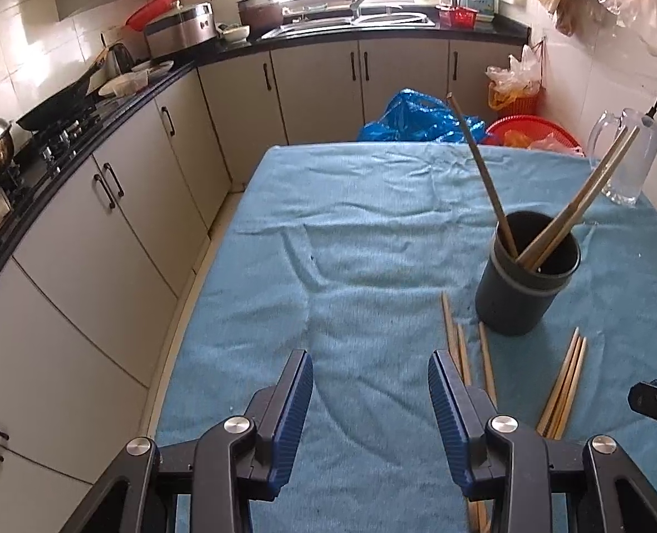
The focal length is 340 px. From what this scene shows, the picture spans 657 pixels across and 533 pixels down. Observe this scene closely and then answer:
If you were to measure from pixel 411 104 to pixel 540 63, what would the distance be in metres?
0.649

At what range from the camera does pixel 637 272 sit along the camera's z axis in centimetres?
31.7

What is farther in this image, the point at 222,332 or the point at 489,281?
the point at 222,332

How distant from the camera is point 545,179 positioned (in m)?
0.463

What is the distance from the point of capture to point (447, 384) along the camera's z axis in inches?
3.74

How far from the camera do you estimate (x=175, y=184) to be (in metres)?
1.245

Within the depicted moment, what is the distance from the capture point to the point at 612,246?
35.2 centimetres

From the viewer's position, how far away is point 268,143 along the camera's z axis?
1.575 meters

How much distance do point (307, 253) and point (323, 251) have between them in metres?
0.020

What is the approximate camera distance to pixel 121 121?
88.6 centimetres

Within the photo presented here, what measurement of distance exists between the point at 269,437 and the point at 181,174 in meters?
1.419

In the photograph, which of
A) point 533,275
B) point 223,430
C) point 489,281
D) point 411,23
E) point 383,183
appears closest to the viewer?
point 223,430

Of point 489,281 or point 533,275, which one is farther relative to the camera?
point 489,281

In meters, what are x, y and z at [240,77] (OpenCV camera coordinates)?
(-0.409, -0.827, 1.311)

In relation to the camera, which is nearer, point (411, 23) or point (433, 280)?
point (433, 280)

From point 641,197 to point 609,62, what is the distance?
475 millimetres

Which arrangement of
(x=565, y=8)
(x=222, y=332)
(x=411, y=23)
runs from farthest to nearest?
(x=411, y=23) > (x=565, y=8) > (x=222, y=332)

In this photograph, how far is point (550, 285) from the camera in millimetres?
234

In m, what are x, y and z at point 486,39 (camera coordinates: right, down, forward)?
(0.602, -0.927, 1.049)

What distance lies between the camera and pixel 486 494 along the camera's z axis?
2.38 inches

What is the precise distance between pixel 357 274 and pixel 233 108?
4.523 feet

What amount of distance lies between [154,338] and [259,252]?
91.8 cm

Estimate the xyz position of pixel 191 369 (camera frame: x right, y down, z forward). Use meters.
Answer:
(-0.144, 0.104, 0.322)
